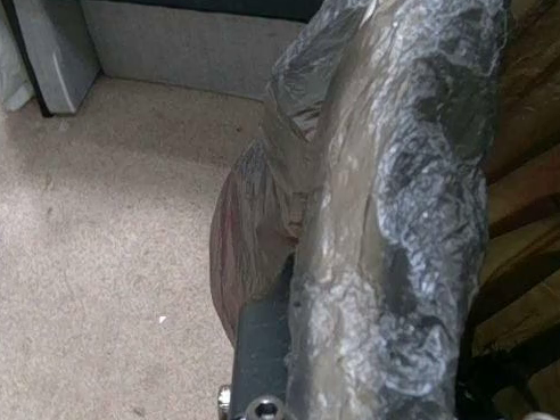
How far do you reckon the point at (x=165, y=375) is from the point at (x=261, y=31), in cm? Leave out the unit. 39.9
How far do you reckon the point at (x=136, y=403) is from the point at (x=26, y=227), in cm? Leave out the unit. 28.9
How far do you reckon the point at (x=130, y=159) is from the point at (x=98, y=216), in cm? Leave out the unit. 9.4
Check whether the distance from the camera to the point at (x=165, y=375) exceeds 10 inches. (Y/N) Y
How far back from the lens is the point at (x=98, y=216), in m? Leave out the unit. 0.767
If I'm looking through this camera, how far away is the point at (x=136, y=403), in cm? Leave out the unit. 60.1
